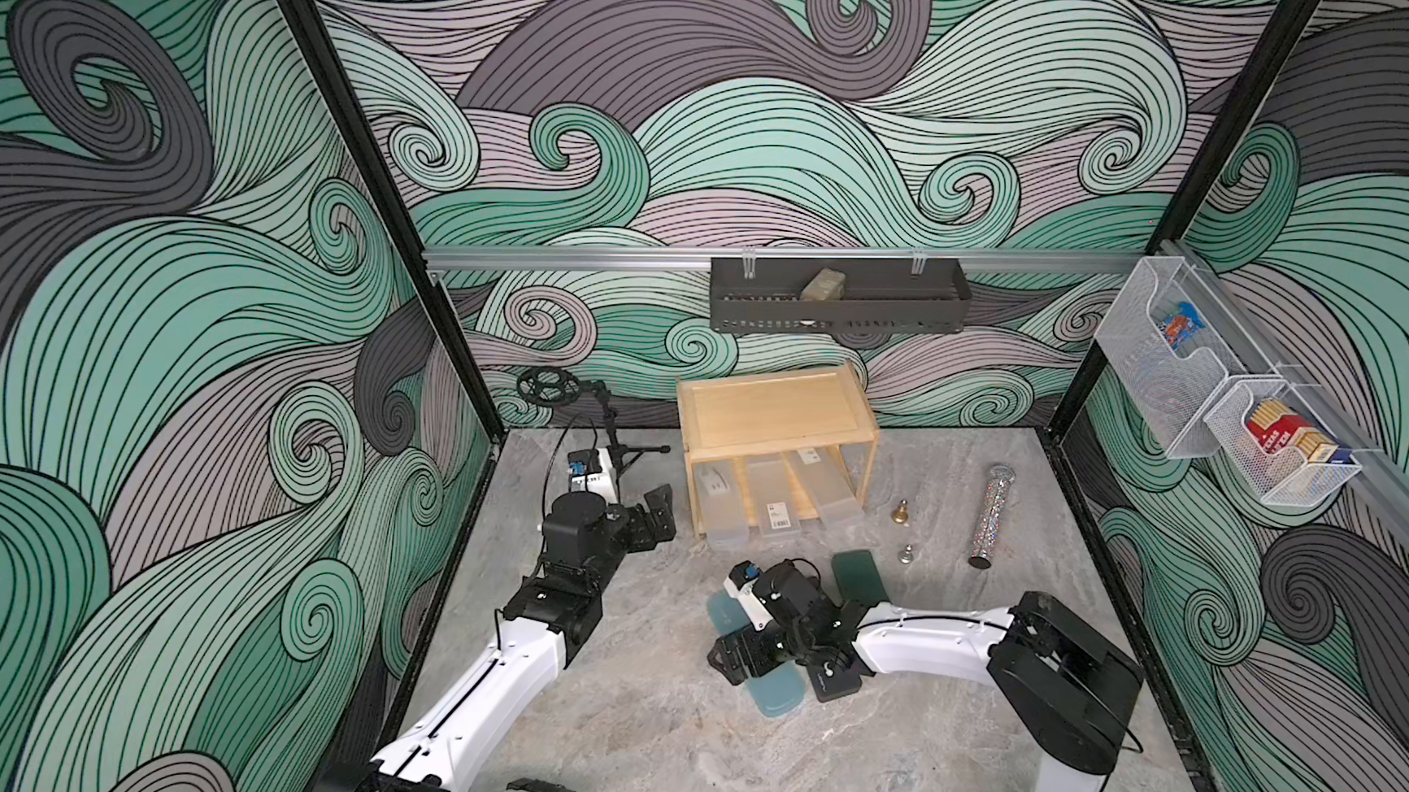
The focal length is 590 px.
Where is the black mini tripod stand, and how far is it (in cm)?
(544, 385), 95.0 cm
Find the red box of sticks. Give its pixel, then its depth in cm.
(1275, 426), 67.5 cm
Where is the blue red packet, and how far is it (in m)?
(1180, 326), 0.852 m
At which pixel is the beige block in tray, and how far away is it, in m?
(826, 285), 0.928 m
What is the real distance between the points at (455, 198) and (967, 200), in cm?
79.3
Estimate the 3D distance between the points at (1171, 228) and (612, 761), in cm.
115.1
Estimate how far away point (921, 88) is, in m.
0.81
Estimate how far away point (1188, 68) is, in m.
0.78
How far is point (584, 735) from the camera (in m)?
0.84
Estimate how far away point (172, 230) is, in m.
0.58
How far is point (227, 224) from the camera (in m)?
0.64
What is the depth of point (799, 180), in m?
0.89
